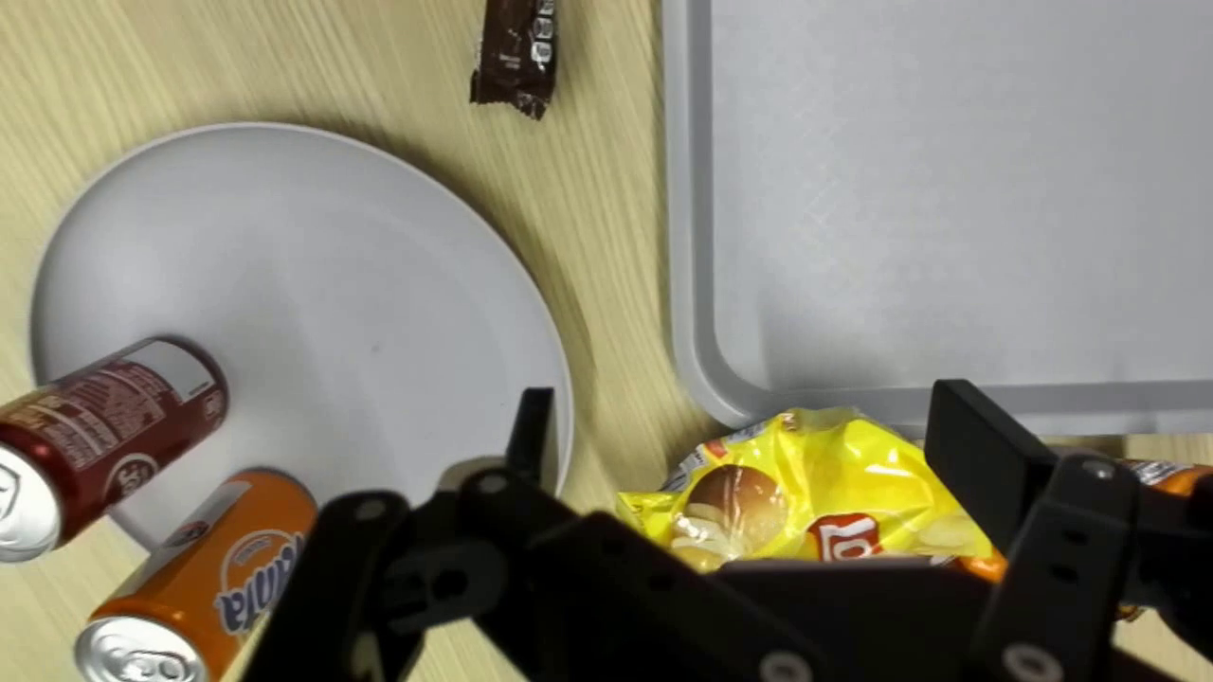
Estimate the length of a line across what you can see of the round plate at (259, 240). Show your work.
Real span ≈ 24.9 cm
Edge pixels: (32, 357), (535, 286)
Span in pixels = √((535 − 32)² + (357 − 286)²) = 508 px
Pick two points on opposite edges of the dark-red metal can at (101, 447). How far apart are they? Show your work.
Real span ≈ 5.6 cm
Edge pixels: (67, 375), (125, 496)
Span in pixels = √((125 − 67)² + (496 − 375)²) = 134 px
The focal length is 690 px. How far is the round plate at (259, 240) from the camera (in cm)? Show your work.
Distance = focal length × real span / span in pixels = 690 × 24.9 / 508 = 33.8 cm
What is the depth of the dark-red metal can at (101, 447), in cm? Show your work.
Distance = focal length × real span / span in pixels = 690 × 5.6 / 134 = 28.8 cm
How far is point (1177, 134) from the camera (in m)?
0.291
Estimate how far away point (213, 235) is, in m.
0.323
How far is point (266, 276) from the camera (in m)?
0.328
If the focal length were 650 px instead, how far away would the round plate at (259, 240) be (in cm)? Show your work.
Distance = focal length × real span / span in pixels = 650 × 24.9 / 508 = 31.9 cm
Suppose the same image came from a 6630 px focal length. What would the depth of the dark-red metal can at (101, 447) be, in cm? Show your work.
Distance = focal length × real span / span in pixels = 6630 × 5.6 / 134 = 277.1 cm
